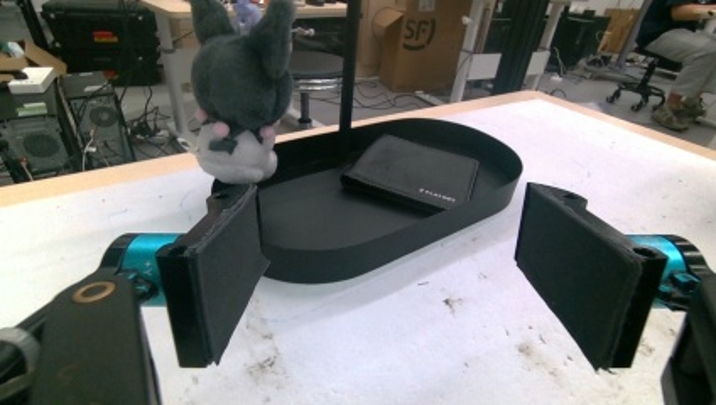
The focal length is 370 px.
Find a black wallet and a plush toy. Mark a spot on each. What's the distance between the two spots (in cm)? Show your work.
Black wallet: at (409, 172), depth ≈ 34.6 cm
Plush toy: at (242, 83), depth ≈ 23.1 cm
Offset in the image plane ≈ 13.0 cm
Depth offset = 34.6 - 23.1 = 11.5 cm
Straight-line distance = √(offset in the image plane² + depth offset²) = √(13.0² + 11.5²) = 17.4 cm
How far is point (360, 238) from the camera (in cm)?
28.7
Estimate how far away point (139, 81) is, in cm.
234.2
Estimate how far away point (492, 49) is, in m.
2.577
